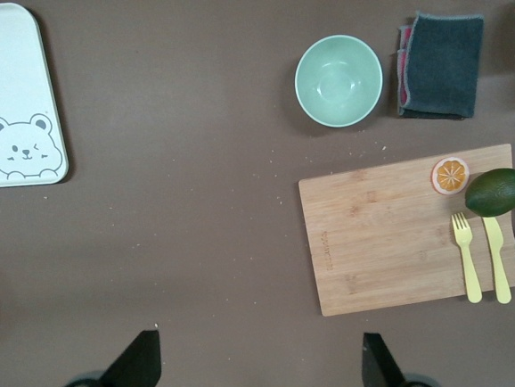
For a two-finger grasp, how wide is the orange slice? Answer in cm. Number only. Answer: 5.7
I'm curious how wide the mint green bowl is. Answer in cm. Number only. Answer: 12.0
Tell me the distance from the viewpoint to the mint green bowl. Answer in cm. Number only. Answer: 50.0
